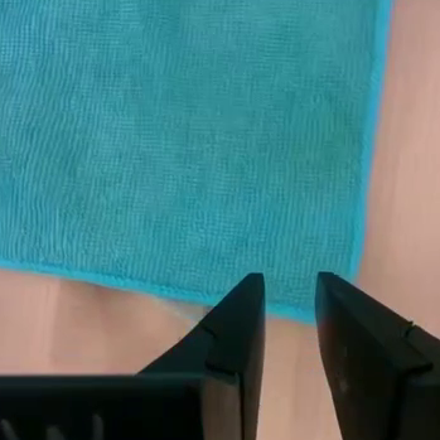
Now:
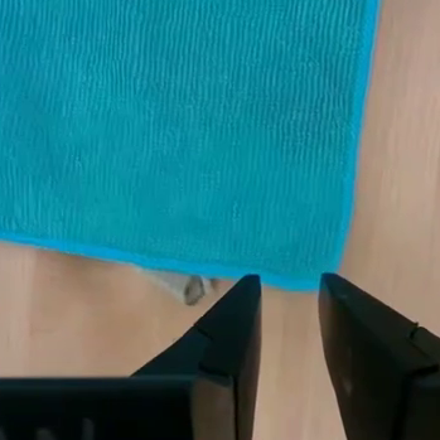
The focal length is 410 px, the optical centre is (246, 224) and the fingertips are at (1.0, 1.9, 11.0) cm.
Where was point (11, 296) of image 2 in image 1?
[36, 324]
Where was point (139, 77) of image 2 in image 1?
[160, 119]
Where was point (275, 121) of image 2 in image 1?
[288, 160]
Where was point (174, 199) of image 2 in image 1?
[192, 232]
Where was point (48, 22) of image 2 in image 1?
[78, 70]
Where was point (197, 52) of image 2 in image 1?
[214, 96]
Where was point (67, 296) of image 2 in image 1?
[89, 325]
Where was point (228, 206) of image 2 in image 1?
[244, 239]
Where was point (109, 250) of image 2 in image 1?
[129, 280]
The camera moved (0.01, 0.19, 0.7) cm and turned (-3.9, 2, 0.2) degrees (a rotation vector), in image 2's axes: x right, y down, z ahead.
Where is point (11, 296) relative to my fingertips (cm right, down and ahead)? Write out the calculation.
Match in image 1: (36, 324)
Lens distortion: small
Corrected for the turn = (36, 324) rotated by (3.9, -2, -0.2) degrees = (21, 297)
Shift in x = 21 - 11 = 10 px
Pixels from centre = 21 - 246 = -225 px
Depth = (focal length * move right - pixels from centre * move ahead) / shift = (410 * 0.01 - (-225) * 0.7) / 10 = (4.1 - (-157.5)) / 10 = 161.6 / 10 = 16.2 cm
Right of the camera = (x - centre x) * depth / focal length = (11 - 246) * 16.2 / 410 = -9.3 cm
Down from the camera = (y - centre y) * depth / focal length = (296 - 224) * 16.2 / 410 = 2.8 cm
Offset = (right, down, depth) - fingertips = (-9.3, 2.8, 16.2) - (1.0, 1.9, 11.0) = (-10.3, 0.9, 5.2) cm
Would the fingertips close on that exact spot? no
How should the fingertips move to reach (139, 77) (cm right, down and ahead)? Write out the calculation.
Match in image 1: (160, 119)
Lens distortion: small
Corrected for the turn = (160, 119) rotated by (3.9, -2, -0.2) degrees = (143, 88)
Shift in y = 88 - 77 = 11 px
Pixels from centre = 88 - 224 = -136 px
Depth = (focal length * move down - pixels from centre * move ahead) / shift = (410 * 0.19 - (-136) * 0.7) / 11 = (77.9 - (-95.2)) / 11 = 173.1 / 11 = 15.7 cm
Right of the camera = (x - centre x) * depth / focal length = (139 - 246) * 15.7 / 410 = -4.1 cm
Down from the camera = (y - centre y) * depth / focal length = (77 - 224) * 15.7 / 410 = -5.6 cm
Offset = (right, down, depth) - fingertips = (-4.1, -5.6, 15.7) - (1.0, 1.9, 11.0) = (-5.1, -7.5, 4.7) cm
Would the fingertips close on that exact spot? no
